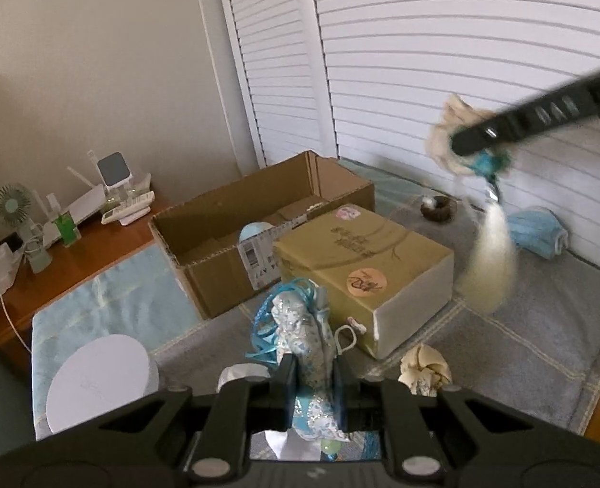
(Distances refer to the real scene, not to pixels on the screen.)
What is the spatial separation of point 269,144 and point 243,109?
0.145 m

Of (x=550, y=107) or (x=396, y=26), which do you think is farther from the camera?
(x=396, y=26)

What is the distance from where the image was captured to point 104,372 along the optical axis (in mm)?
213

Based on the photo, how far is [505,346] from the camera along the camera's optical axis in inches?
9.61

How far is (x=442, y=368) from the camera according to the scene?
215mm

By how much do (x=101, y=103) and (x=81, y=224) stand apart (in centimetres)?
32.5

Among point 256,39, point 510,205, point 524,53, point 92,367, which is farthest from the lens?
point 256,39

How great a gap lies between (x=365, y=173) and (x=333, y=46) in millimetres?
224

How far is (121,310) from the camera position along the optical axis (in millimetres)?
376

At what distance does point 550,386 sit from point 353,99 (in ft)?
1.629

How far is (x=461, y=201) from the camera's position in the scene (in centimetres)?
42.4

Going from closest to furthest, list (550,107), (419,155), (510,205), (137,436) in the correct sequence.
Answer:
1. (137,436)
2. (550,107)
3. (510,205)
4. (419,155)

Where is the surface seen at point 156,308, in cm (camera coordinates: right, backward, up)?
(-16.0, -36.9, -6.8)

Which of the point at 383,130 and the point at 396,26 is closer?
the point at 396,26

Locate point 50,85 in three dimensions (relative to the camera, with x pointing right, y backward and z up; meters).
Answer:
(-0.645, -0.690, 0.428)

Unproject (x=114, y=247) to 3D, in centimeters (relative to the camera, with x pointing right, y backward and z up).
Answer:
(-36.8, -63.9, 0.0)

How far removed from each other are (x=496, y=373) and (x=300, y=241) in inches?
7.77

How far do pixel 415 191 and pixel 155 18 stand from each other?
83.6 cm

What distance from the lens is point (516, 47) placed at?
11.06 inches

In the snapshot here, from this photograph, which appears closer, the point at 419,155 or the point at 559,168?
the point at 559,168

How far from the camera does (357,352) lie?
0.886 feet

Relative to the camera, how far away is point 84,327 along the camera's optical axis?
36.2cm

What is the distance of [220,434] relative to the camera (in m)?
0.067
